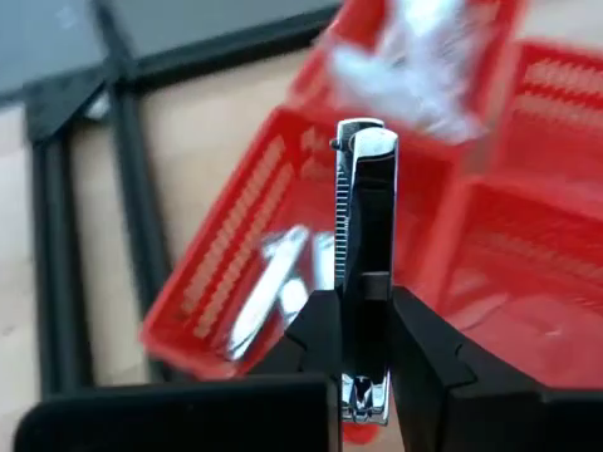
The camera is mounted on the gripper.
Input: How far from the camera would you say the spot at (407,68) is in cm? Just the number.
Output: 22.8
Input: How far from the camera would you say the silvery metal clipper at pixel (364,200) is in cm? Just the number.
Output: 8.6
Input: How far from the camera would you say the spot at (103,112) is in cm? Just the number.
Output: 30.5
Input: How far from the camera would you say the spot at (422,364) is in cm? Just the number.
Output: 6.7
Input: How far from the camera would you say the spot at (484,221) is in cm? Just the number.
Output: 22.7
